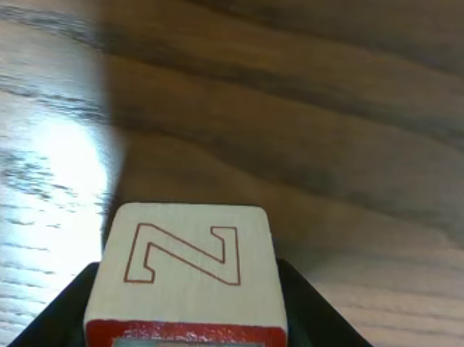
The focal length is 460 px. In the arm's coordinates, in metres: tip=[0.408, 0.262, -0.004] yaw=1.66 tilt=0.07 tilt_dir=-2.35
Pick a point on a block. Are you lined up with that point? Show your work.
Block: pixel (187, 322)
Spot straight below the gripper: (181, 276)
Gap right in the image ≈ 0.003 m
Gap up in the image ≈ 0.017 m (as if seen from straight overhead; perspective puts the point's pixel below the landing spot)
Image right, in the arm's axes = (cos(yaw), sin(yaw)) = (cos(1.66), sin(1.66)) = (-0.089, 0.996)
Image up, in the arm's axes = (-sin(yaw), cos(yaw)) = (-0.996, -0.089)
Move = gap right * image right + gap up * image up = 0.003 * (-0.089, 0.996) + 0.017 * (-0.996, -0.089) = (-0.017, 0.001) m
New position = tip + move = (0.408, 0.262) + (-0.017, 0.001) = (0.391, 0.263) m
Length of the move = sqrt((-0.017)^2 + 0.001^2) = 0.017 m
Lined up (within 0.02 m)? 0.017 < 0.02, so yes
